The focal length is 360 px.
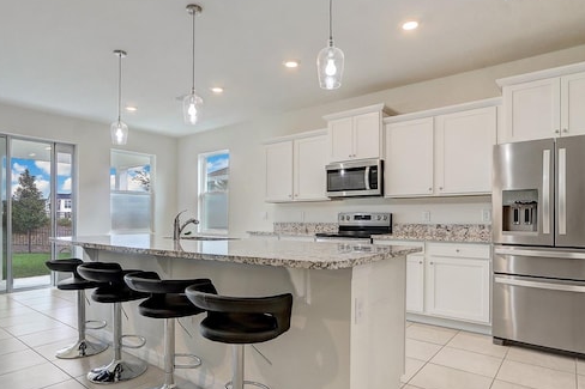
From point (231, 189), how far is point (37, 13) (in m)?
3.74

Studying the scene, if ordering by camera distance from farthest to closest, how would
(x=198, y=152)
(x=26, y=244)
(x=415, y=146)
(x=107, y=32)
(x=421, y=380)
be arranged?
(x=198, y=152), (x=26, y=244), (x=415, y=146), (x=107, y=32), (x=421, y=380)

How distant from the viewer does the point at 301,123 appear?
5392 millimetres

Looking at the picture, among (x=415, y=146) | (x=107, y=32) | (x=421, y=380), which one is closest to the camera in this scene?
(x=421, y=380)

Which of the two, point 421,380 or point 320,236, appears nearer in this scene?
point 421,380

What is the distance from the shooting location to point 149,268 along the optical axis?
2.78 meters

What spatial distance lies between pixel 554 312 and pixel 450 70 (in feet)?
8.45

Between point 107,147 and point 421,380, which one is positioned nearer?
point 421,380

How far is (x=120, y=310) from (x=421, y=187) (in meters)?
3.15

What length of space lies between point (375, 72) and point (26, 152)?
5149 millimetres

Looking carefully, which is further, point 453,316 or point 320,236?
point 320,236

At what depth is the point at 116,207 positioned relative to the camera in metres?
6.39

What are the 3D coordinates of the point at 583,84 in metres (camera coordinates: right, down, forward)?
(2.39, -0.90, 3.01)

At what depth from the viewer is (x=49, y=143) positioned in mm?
5616

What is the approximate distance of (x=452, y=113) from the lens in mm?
3776

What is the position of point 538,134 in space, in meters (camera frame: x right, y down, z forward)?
(2.16, -0.52, 3.18)

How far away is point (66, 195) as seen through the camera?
18.8 feet

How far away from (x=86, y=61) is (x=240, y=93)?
173 cm

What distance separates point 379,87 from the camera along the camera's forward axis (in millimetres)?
4477

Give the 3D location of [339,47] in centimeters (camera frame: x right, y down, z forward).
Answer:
(44, -136, 342)

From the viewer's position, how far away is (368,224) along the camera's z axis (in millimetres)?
4503

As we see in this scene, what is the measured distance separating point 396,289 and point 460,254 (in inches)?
66.2

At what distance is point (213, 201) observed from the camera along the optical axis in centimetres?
670
